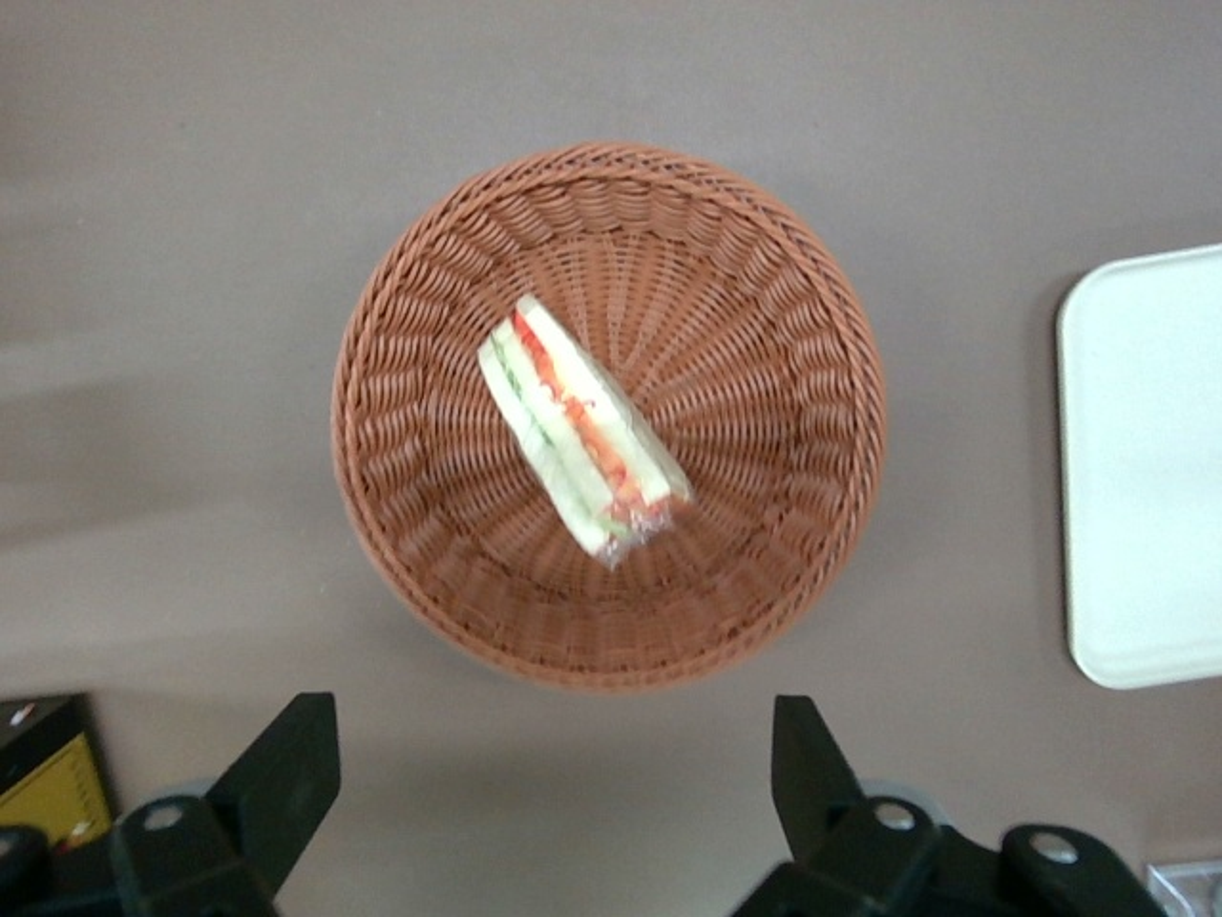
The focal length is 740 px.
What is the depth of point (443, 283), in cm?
39.7
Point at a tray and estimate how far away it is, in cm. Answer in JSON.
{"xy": [1146, 469], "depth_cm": 44.8}
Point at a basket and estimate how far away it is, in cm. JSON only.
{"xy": [736, 344], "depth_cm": 42.0}
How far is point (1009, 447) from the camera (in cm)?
44.7
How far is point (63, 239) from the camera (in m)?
0.42
